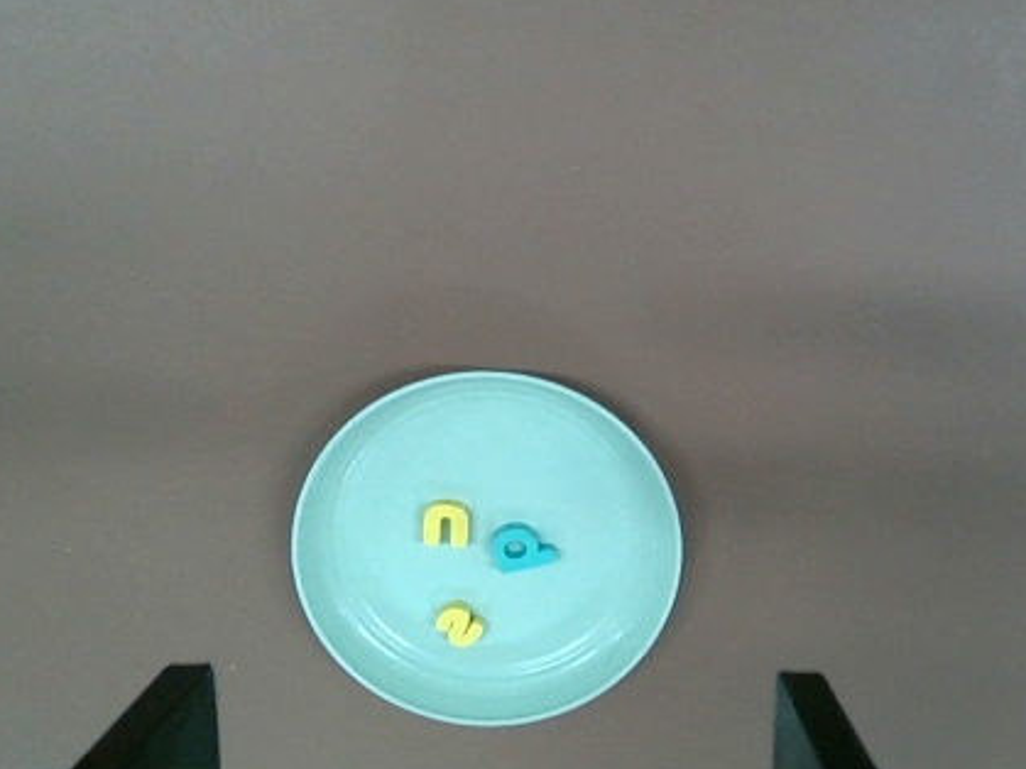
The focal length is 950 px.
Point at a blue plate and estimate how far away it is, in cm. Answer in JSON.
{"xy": [515, 625], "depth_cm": 51.4}
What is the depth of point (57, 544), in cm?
50.5
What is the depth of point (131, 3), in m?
0.435
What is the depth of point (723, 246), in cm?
46.6
